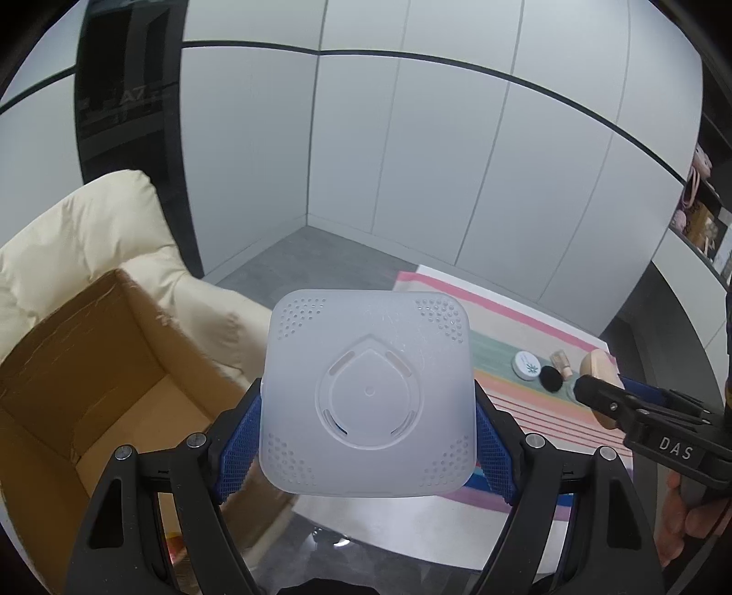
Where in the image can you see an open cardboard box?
[91,379]

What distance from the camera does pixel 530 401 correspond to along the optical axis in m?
0.387

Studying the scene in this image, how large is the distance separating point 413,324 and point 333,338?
0.030 m

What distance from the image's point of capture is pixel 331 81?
3.360ft

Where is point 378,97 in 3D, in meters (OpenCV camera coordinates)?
(0.063, -0.952, 0.999)

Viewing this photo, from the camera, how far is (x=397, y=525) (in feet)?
0.816

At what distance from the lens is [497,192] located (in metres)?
1.030

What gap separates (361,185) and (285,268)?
564mm

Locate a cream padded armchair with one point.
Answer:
[78, 238]

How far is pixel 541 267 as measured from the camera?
43.84 inches

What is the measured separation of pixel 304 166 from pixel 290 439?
5.020 feet

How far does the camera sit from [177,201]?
0.790 metres

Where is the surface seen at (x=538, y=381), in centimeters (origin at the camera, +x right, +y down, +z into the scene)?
(30.9, 12.9, 41.8)

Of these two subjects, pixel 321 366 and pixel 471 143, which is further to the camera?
pixel 471 143

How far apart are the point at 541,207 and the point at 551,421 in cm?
97.1

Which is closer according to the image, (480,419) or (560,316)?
(480,419)

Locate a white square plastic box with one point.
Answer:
(366,393)

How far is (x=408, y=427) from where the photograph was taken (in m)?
0.091

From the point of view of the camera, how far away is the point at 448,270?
138.0cm

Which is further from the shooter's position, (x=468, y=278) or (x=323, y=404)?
(x=468, y=278)
